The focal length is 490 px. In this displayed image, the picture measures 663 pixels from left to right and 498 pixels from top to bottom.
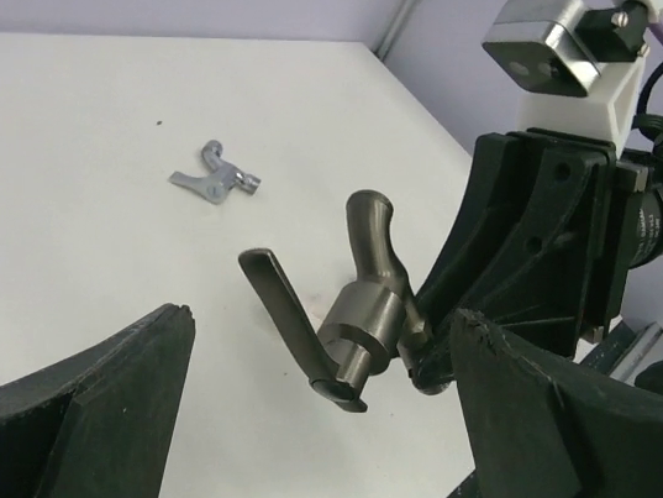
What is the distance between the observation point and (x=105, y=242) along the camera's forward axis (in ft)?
1.497

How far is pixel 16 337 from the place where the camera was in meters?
0.371

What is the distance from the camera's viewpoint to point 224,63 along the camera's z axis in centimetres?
72.5

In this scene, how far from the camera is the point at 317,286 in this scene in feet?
1.741

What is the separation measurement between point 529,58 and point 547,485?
0.179 m

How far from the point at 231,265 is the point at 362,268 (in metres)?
0.327

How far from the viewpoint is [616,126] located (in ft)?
0.669

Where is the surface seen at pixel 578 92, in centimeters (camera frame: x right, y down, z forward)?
(10.5, -6.7, 20.6)

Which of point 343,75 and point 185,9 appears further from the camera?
point 343,75

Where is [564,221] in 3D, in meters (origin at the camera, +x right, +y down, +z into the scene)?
(0.096, -0.011, 0.198)

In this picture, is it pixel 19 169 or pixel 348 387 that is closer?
pixel 348 387

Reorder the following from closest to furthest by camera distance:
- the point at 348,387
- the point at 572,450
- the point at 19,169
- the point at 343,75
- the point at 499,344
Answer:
the point at 572,450 → the point at 499,344 → the point at 348,387 → the point at 19,169 → the point at 343,75

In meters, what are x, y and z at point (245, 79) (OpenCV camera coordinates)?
(-0.128, -0.251, 0.723)

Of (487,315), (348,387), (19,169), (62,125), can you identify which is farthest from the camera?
(62,125)

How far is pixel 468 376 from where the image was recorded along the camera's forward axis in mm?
129

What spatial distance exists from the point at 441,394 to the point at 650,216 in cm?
33.1

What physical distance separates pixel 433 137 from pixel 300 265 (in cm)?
44.0

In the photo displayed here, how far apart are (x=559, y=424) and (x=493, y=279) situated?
0.139 meters

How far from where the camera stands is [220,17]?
2.449 ft

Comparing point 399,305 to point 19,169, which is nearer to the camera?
point 399,305

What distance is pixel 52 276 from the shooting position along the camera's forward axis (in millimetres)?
414

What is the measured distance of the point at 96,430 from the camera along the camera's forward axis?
3.43 inches

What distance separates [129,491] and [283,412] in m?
0.335
